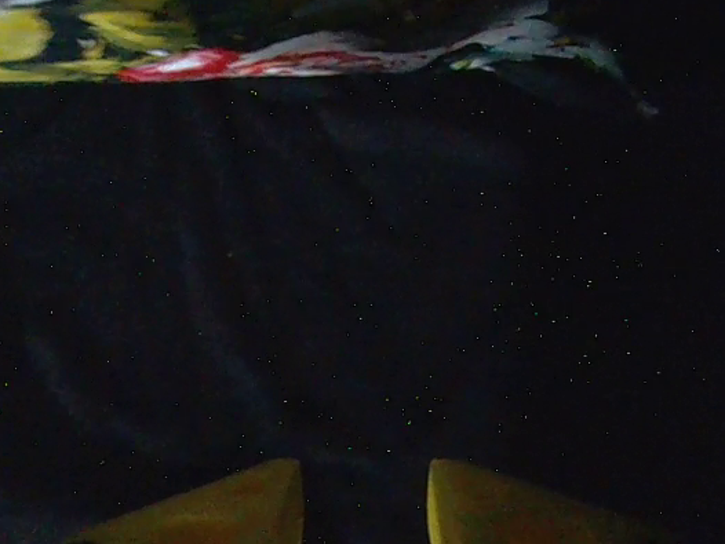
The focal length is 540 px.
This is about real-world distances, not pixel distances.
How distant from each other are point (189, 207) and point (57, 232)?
0.039m

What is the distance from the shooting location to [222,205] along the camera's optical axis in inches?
6.97

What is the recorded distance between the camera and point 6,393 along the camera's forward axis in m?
0.129

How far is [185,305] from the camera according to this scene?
0.157 meters

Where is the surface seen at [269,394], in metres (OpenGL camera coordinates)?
(-0.027, -0.035, -0.154)

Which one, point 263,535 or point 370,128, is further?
point 370,128

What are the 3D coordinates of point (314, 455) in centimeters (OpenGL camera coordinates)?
(-1.3, -5.1, -15.0)

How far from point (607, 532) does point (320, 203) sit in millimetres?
146

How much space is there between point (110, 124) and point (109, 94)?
1.2 cm

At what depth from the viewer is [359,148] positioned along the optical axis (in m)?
0.208

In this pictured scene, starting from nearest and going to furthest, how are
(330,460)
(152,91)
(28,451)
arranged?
(28,451) < (330,460) < (152,91)

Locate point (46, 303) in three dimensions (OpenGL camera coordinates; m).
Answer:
(-0.084, -0.008, -0.142)

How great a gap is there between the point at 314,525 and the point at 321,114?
145 millimetres

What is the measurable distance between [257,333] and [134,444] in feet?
0.149

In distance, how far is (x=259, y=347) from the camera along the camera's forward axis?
6.29 inches

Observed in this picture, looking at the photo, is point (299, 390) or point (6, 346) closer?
point (6, 346)

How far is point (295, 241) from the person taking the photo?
182mm

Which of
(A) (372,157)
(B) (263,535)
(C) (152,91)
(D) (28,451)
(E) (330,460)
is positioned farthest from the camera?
(A) (372,157)

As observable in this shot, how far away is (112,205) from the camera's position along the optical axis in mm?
162

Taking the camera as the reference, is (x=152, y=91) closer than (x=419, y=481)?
No

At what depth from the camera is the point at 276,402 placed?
153 mm

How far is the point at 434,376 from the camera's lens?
17.7cm

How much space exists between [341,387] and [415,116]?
12.1 centimetres
